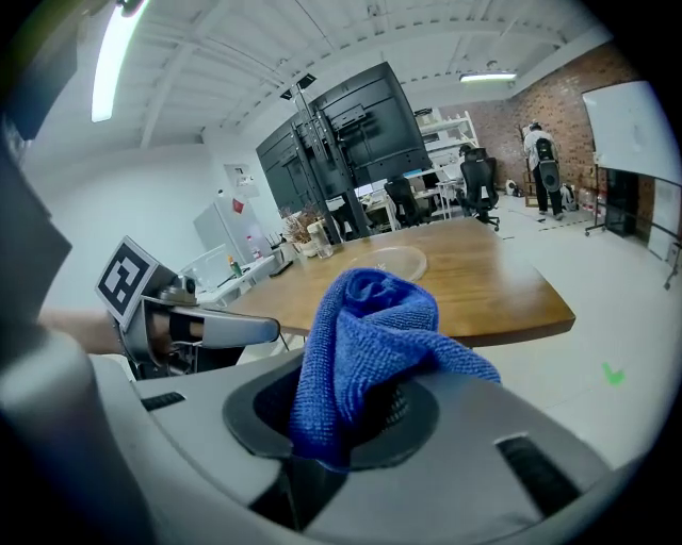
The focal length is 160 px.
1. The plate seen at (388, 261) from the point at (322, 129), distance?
34.0 in
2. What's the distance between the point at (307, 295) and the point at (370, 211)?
83.6 in
